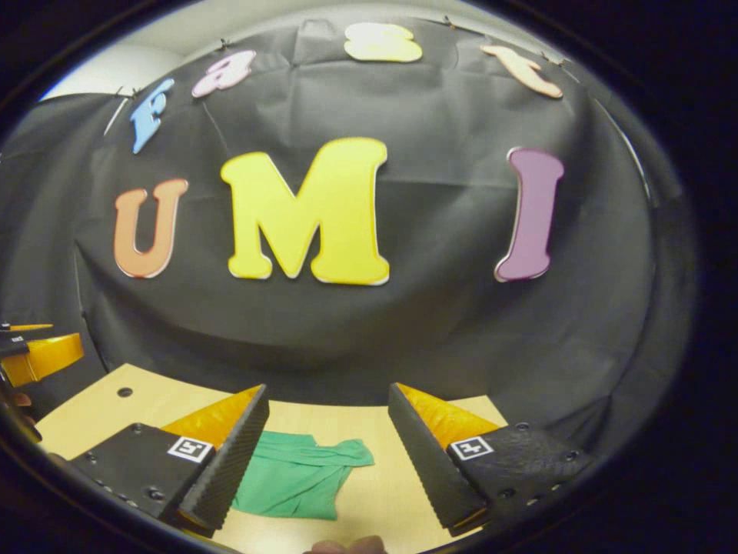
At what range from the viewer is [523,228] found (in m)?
0.430

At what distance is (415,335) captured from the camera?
49.8 cm

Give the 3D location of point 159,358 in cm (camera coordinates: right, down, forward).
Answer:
(-63.0, 28.9, 51.0)

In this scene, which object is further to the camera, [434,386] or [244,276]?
[434,386]

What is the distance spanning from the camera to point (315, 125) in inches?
16.28

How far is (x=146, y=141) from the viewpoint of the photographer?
40.2 centimetres

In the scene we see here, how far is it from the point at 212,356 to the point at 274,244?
0.376 m

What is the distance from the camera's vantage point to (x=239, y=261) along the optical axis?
1.521 feet

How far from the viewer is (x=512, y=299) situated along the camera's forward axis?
473 mm

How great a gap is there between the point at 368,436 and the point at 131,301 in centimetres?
75.8

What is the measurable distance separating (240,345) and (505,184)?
709 millimetres

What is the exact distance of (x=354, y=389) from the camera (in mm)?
533

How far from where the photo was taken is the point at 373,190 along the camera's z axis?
429 millimetres

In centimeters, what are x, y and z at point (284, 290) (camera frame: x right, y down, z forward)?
(-16.9, 3.1, 47.5)

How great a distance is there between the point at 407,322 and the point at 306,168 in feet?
1.322

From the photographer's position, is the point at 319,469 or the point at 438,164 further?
the point at 438,164

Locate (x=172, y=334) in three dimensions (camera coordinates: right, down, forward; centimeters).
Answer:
(-51.9, 17.6, 48.8)

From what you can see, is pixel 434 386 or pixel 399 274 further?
pixel 434 386

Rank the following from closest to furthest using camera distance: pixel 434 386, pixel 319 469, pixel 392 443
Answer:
1. pixel 319 469
2. pixel 392 443
3. pixel 434 386

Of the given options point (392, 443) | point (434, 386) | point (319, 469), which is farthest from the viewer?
point (434, 386)

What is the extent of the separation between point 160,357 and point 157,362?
0.126ft

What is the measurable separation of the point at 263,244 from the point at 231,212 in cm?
11.4

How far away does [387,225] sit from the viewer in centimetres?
44.3
